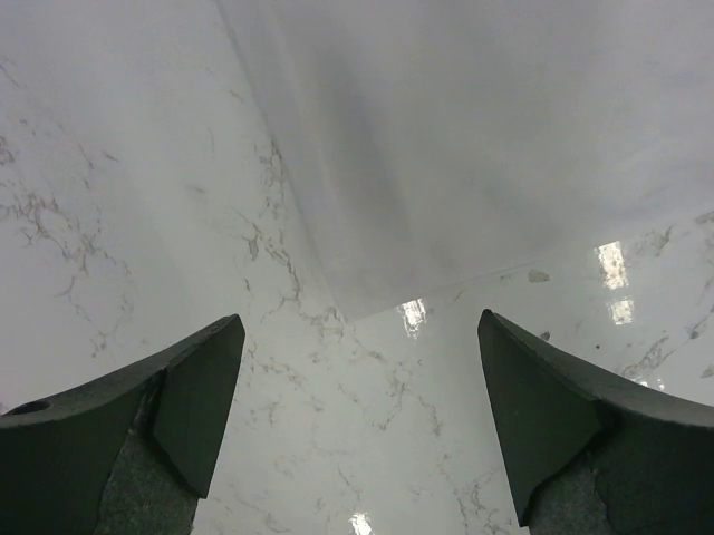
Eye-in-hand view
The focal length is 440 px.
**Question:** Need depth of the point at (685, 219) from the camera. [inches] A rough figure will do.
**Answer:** approx. 8 inches

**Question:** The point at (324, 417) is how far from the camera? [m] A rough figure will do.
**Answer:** approx. 0.26 meters

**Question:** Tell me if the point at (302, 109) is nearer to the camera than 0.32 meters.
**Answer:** yep

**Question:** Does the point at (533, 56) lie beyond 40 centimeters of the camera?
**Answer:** nope

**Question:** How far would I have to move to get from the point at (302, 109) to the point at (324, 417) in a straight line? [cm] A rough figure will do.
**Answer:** approx. 17 centimeters

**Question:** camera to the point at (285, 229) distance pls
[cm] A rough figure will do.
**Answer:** approx. 22 centimeters

